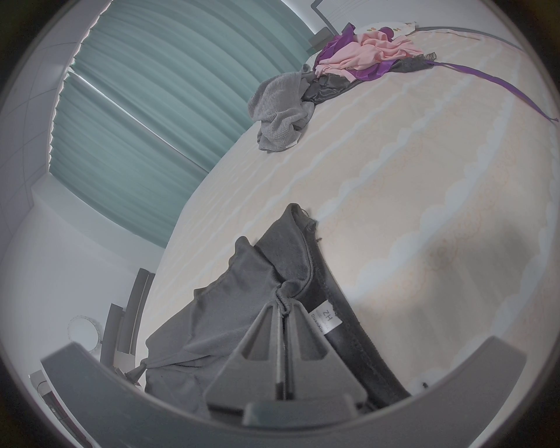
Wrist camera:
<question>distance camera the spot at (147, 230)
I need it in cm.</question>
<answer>roughly 182.3 cm</answer>
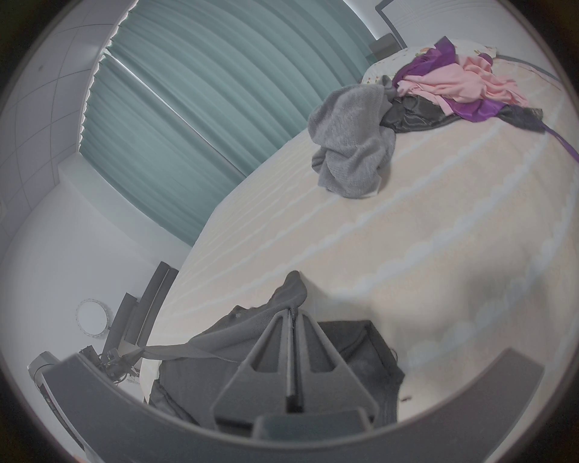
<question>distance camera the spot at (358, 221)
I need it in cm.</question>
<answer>roughly 18.8 cm</answer>
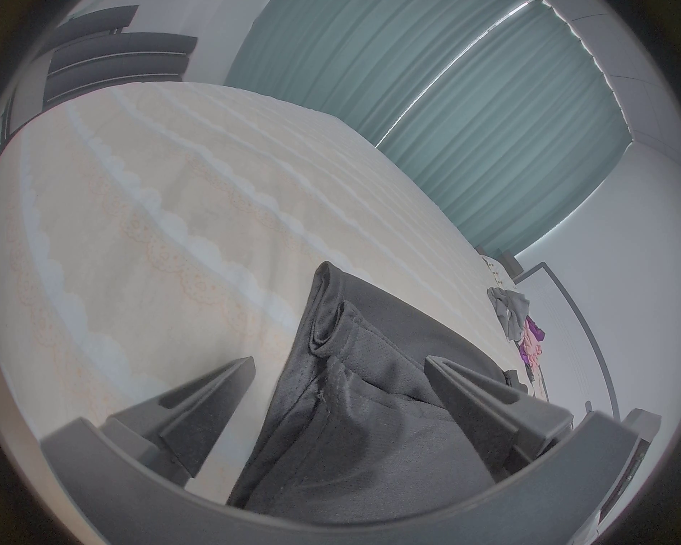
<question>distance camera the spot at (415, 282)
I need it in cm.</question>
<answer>roughly 24.6 cm</answer>
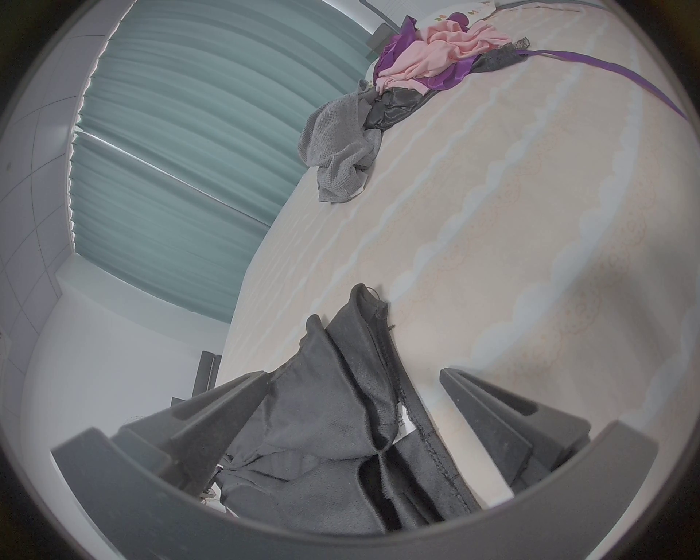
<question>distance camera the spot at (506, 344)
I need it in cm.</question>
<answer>roughly 7.4 cm</answer>
